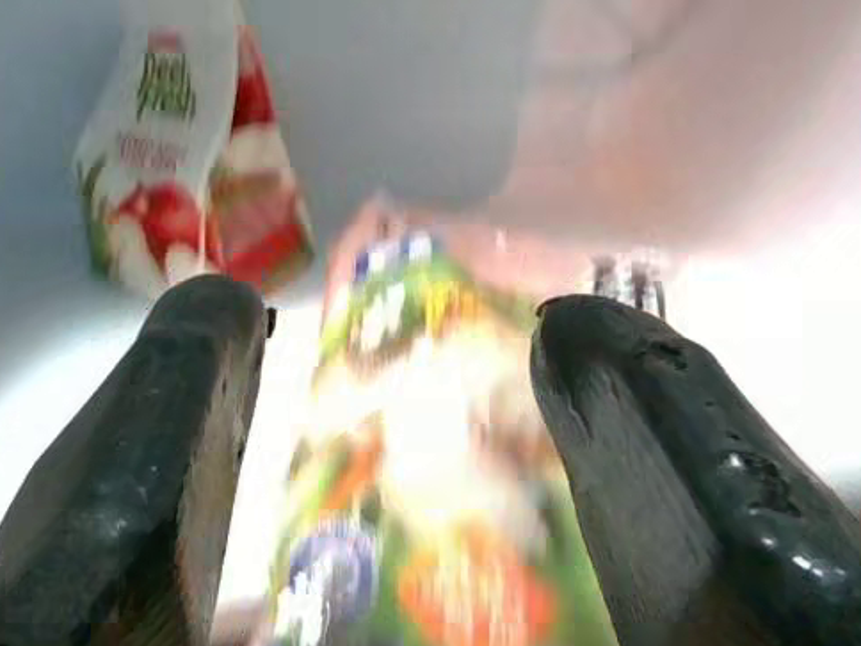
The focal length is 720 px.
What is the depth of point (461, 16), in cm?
31.5
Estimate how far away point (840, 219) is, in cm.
25.3
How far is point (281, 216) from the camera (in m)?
0.259
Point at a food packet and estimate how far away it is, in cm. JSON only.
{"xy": [187, 180], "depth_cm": 23.1}
